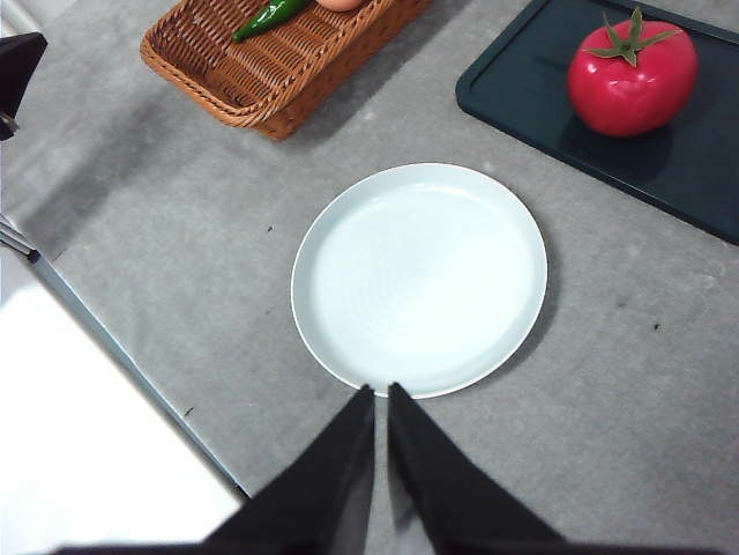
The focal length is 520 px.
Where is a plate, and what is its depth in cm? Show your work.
Location: (418, 279)
Endpoints: (296, 258), (543, 299)
Apparent size = √((543 − 296)² + (299 − 258)²) = 250 px
Actual size ≈ 18.6 cm
Depth = focal length × actual size ÷ apparent size = 520 × 18.6 ÷ 250 = 38.7 cm
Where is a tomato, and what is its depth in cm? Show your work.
Location: (632, 79)
Endpoints: (575, 52), (687, 101)
Apparent size = √((687 − 575)² + (101 − 52)²) = 122 px
Actual size ≈ 8.2 cm
Depth = focal length × actual size ÷ apparent size = 520 × 8.2 ÷ 122 = 35.0 cm
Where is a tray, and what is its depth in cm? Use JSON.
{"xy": [681, 162], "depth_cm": 37.5}
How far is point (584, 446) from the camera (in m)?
0.316
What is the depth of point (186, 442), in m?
0.381
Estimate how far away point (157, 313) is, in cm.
43.7
